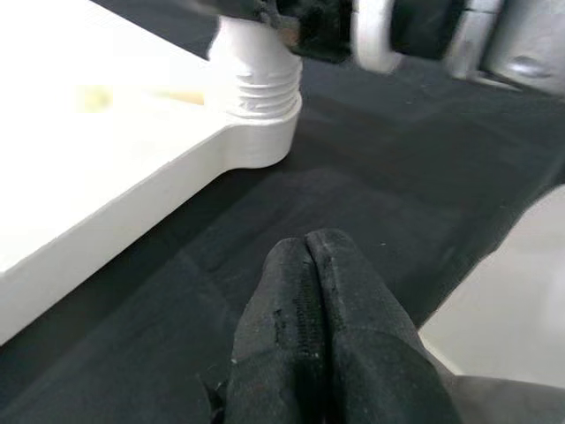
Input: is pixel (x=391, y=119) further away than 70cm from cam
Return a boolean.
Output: false
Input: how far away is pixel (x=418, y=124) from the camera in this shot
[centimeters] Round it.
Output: Looks like 27cm.
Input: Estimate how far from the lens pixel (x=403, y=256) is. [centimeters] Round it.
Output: The depth is 17cm.
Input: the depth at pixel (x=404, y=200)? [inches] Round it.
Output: The camera is 9in from pixel (x=404, y=200).
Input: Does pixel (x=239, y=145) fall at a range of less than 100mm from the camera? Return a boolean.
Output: false
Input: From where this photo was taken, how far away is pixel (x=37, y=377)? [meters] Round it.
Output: Maybe 0.14m.
